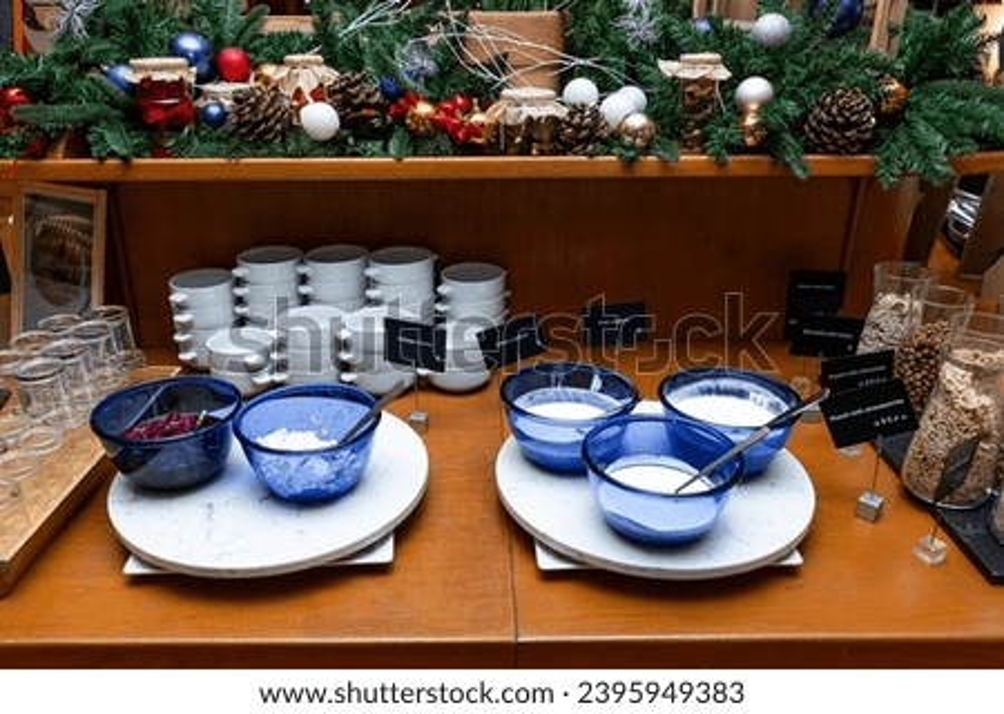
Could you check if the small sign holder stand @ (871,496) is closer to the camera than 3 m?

Yes.

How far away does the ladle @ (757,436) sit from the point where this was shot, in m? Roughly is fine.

1.4 m.

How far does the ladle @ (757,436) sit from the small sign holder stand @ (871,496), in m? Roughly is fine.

0.2 m.

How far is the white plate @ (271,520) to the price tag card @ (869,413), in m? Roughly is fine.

0.8 m.

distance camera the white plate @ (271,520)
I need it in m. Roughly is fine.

1.4 m.

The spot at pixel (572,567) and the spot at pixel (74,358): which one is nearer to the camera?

The spot at pixel (572,567).

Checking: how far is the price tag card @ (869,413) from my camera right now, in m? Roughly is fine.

1.5 m.

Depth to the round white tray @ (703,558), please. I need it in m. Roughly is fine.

1.4 m.

